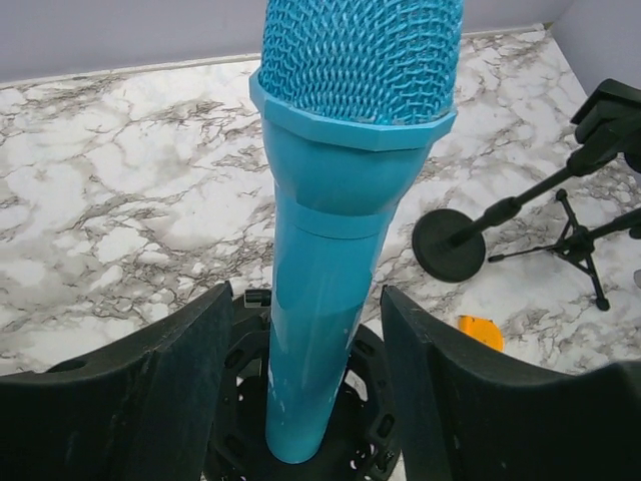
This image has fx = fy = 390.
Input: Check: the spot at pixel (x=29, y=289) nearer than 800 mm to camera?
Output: yes
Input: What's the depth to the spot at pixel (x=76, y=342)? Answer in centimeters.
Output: Looks like 43.4 cm.
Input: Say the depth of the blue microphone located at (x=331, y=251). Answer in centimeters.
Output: Approximately 10.7 cm.
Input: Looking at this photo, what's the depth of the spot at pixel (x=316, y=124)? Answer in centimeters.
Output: Roughly 7.9 cm from the viewpoint.
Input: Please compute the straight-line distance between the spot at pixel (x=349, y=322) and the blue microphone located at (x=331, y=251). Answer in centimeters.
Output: That's roughly 3.6 cm.
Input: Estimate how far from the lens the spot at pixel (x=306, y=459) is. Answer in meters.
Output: It's about 0.202 m away.
